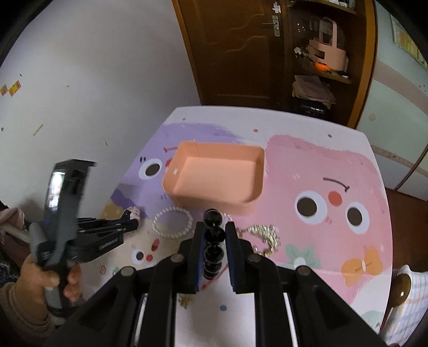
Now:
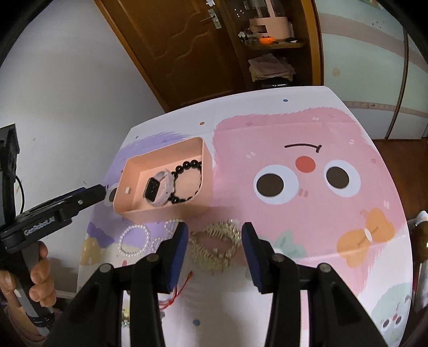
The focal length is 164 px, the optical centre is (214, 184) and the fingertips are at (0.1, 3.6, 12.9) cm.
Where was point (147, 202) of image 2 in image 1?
[196, 189]
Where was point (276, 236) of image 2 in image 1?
[303, 248]
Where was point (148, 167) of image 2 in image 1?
[198, 155]
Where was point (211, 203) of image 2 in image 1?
[258, 207]
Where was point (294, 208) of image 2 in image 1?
[320, 230]
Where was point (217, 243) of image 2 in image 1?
[259, 243]
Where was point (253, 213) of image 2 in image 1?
[290, 225]
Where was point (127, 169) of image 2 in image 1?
[179, 150]
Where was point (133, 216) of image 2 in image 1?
[177, 198]
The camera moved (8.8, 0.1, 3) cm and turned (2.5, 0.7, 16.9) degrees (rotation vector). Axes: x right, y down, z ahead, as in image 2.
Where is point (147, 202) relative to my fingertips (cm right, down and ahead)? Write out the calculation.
In image 1: (196, 189)
Lens distortion: too large to triangulate
Depth ~ 26.2 cm
Right of the camera ~ -11.4 cm
Down from the camera ~ 3.1 cm
From the fingertips = (right, down, depth) - fingertips = (-11.4, 3.1, 26.2) - (0.1, 3.6, 12.9) = (-11.5, -0.5, 13.3) cm
Between the fingers? no
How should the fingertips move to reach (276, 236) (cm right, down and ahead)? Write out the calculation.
In image 1: (303, 248)
Lens distortion: too large to triangulate
Depth ~ 18.8 cm
Right of the camera ~ 7.7 cm
Down from the camera ~ 6.6 cm
From the fingertips = (right, down, depth) - fingertips = (7.7, 6.6, 18.8) - (0.1, 3.6, 12.9) = (7.6, 3.0, 5.9) cm
Between the fingers? no
